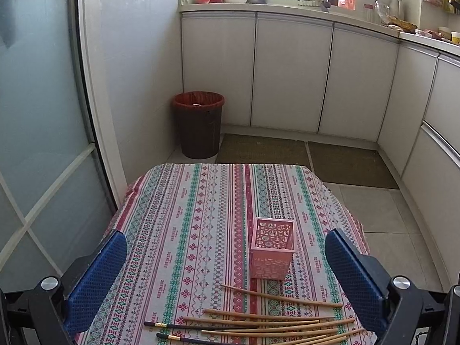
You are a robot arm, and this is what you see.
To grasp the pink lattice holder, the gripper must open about 3 inches.
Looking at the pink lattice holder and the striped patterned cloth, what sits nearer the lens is the pink lattice holder.
